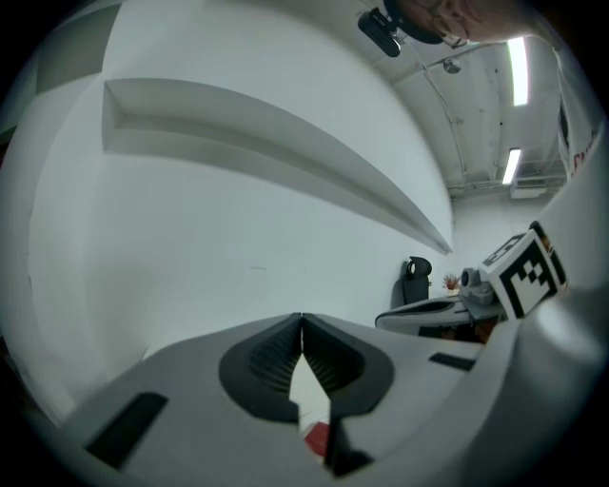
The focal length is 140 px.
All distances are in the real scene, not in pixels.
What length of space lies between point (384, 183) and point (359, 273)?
18.22 inches

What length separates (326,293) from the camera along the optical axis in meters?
0.572

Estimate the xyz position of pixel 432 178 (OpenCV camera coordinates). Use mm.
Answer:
(1514, -774, 1273)

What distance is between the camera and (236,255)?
15.42 inches

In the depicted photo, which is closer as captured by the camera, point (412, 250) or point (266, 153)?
point (266, 153)

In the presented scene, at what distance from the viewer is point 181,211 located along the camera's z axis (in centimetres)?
30.9

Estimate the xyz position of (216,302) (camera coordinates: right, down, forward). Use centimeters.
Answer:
(-25.2, 17.1, 35.8)

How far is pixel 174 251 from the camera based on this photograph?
302 millimetres

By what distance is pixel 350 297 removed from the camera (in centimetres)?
65.3

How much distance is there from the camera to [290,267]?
19.08 inches

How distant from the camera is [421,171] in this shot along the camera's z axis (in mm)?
951

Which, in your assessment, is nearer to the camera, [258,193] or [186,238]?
[186,238]

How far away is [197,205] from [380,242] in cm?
87.5

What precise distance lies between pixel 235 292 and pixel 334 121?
2.083 ft

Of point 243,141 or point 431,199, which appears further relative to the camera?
point 431,199

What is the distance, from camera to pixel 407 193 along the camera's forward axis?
696mm

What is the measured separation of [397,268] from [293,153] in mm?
995
